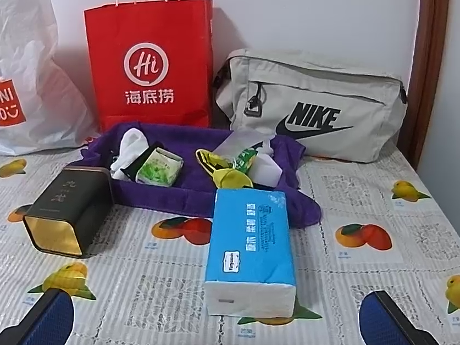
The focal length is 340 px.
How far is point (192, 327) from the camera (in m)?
0.323
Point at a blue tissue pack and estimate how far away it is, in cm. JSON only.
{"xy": [251, 273], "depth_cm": 31.3}
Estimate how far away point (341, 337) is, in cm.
30.8
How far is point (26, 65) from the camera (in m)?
0.503
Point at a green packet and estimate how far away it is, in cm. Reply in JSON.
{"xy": [162, 166], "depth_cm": 51.8}
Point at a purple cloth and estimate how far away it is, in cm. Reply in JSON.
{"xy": [193, 196], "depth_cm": 45.7}
